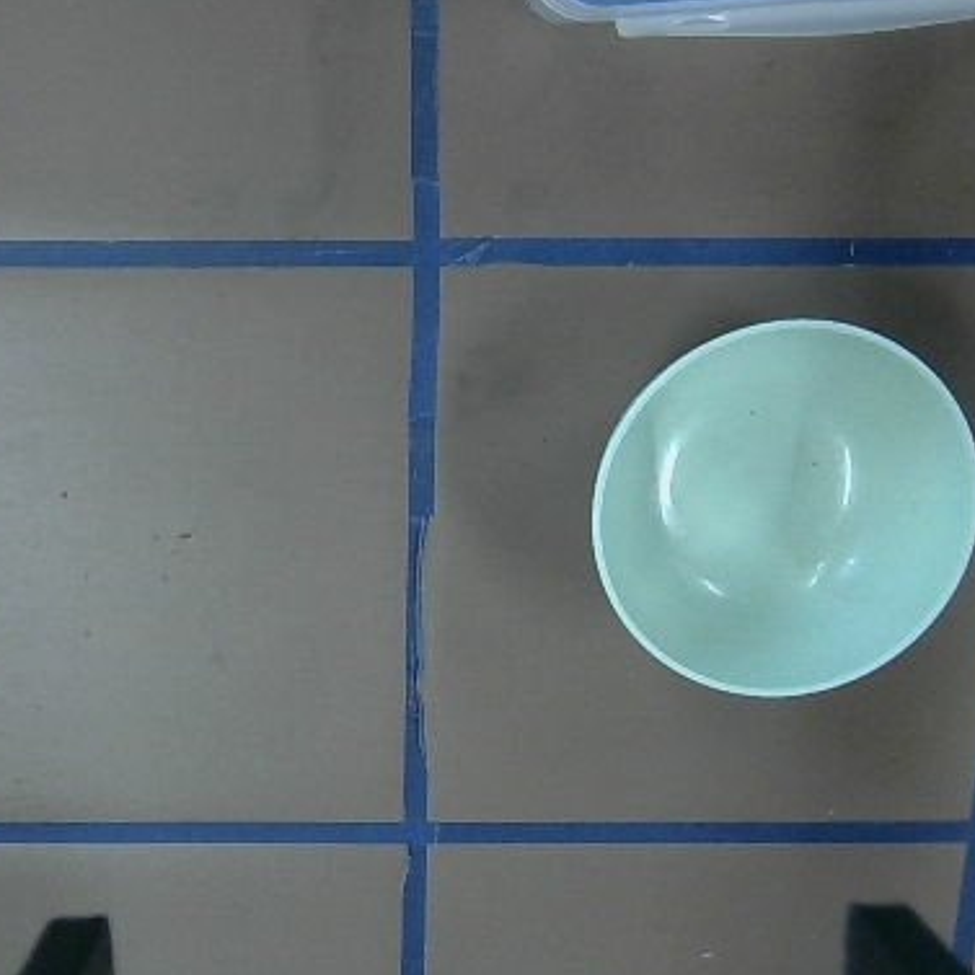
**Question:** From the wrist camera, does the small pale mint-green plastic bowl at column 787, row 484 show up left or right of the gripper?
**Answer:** right

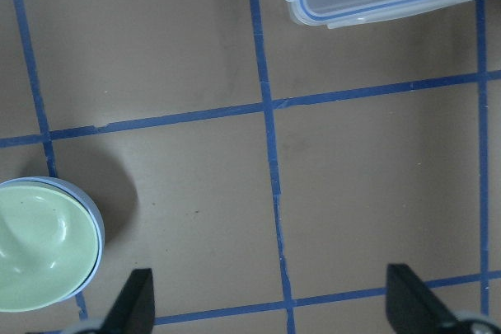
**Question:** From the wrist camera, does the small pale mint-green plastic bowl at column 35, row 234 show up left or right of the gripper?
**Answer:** left

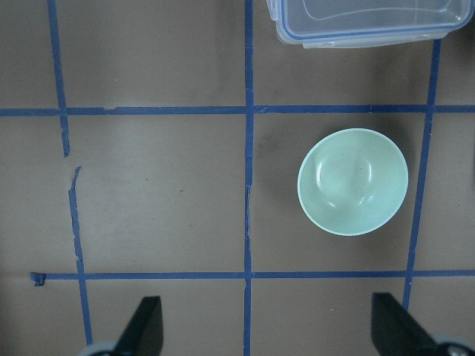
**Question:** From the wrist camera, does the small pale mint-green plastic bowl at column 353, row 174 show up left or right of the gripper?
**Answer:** right

